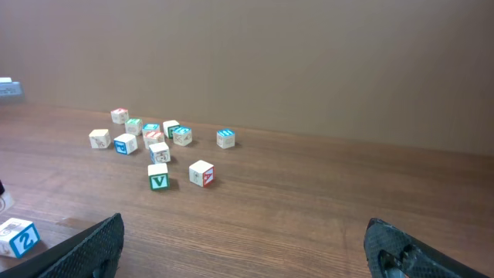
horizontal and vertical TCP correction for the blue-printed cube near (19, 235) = left by 9.8 in, down by 5.6 in
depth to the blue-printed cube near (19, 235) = 10.8 in
